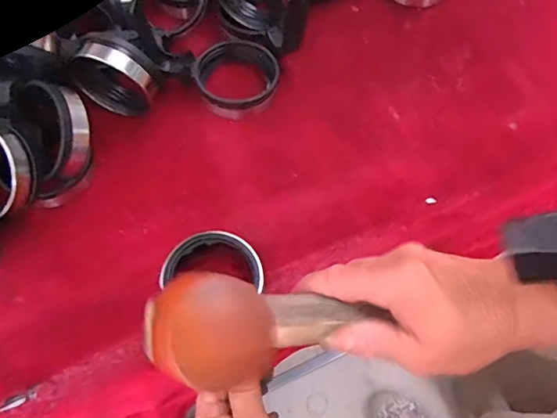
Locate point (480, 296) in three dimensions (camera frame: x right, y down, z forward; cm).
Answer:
(11.0, 4.7, 26.1)

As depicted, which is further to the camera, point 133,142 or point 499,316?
point 133,142

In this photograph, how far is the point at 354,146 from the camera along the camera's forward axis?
0.405m

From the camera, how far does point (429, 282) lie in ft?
0.850

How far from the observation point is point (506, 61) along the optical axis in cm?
45.7

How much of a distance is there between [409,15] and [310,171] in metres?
0.212

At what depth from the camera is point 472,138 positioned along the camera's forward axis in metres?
0.417

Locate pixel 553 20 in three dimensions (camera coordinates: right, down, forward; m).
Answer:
(0.279, -0.191, 0.489)

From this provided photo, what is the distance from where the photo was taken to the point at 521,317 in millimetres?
251

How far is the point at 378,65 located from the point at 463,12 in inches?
4.75

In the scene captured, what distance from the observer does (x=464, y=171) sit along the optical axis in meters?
0.404

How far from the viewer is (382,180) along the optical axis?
0.392 metres

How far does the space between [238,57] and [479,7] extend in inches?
10.22

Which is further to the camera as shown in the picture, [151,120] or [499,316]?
[151,120]

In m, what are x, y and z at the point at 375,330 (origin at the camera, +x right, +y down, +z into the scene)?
(0.054, 0.068, 0.270)

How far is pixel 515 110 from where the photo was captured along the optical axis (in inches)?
16.98

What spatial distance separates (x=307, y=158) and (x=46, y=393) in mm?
255

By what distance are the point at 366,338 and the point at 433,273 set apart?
0.051 metres

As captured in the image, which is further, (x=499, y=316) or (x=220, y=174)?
(x=220, y=174)

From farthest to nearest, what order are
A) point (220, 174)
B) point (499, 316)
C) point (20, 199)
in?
point (220, 174) > point (20, 199) > point (499, 316)

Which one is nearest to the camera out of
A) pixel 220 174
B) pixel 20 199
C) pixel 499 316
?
pixel 499 316

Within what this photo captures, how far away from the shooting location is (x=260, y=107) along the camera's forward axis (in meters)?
0.420

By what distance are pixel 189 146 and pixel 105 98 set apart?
0.085 m
